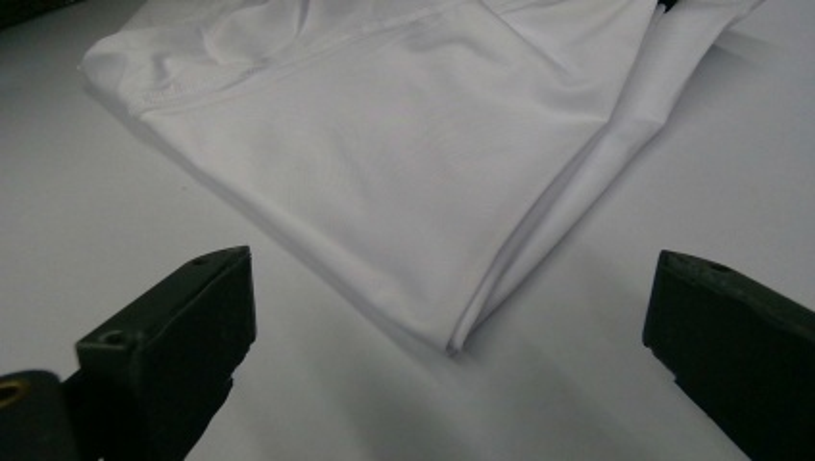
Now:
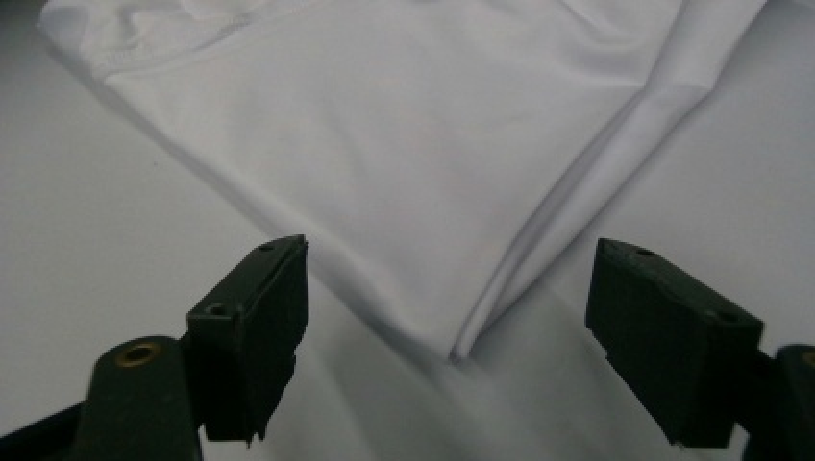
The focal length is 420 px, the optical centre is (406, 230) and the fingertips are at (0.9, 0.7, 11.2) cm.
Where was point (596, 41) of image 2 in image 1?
[567, 83]
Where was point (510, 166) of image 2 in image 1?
[494, 189]
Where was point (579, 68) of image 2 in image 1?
[552, 106]
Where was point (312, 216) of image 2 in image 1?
[326, 233]
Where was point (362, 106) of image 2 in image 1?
[367, 139]
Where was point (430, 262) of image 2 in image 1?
[427, 270]
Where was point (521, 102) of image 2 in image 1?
[503, 135]
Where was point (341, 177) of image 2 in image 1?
[349, 200]
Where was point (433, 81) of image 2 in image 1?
[428, 117]
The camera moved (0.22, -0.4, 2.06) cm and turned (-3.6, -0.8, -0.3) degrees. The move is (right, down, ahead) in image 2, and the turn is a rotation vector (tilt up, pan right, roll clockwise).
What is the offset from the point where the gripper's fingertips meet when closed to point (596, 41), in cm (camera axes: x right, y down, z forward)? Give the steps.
In image 1: (567, 83)
Lens distortion: small
Corrected for the turn = (567, 83) rotated by (3.6, 0.8, 0.3) degrees = (579, 53)
Disparity in x = 579 - 596 = -17 px
Pixels from centre = 579 - 406 = 173 px
Depth = (focal length × move right - pixels from centre × move ahead) / disparity = (420 × 0.22 - 173 × 2.06) / (-17) = (92.4 - 356.38) / (-17) = -263.98 / (-17) = 15.5 cm
Right of the camera ≈ 7.1 cm
Down from the camera ≈ -7.1 cm
From the fingertips = (right, down, depth) - fingertips = (7.1, -7.1, 15.5) - (0.9, 0.7, 11.2) = (6.2, -7.8, 4.3) cm
Is that point where the fingertips would close? no
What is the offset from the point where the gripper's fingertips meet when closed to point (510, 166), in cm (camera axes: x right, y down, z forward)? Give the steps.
In image 1: (494, 189)
Lens distortion: small
Corrected for the turn = (494, 189) rotated by (3.6, 0.8, 0.3) degrees = (501, 162)
Disparity in x = 501 - 510 = -9 px, too small to triangulate
Depth ≈ 12.9 cm
Right of the camera = (x - centre x) × depth / focal length = (510 - 406) × 12.9 / 420 = 3.2 cm
Down from the camera = (y - centre y) × depth / focal length = (166 - 230) × 12.9 / 420 = -2.0 cm
From the fingertips = (right, down, depth) - fingertips = (3.2, -2.0, 12.9) - (0.9, 0.7, 11.2) = (2.3, -2.7, 1.7) cm
Is that point where the fingertips would close? no
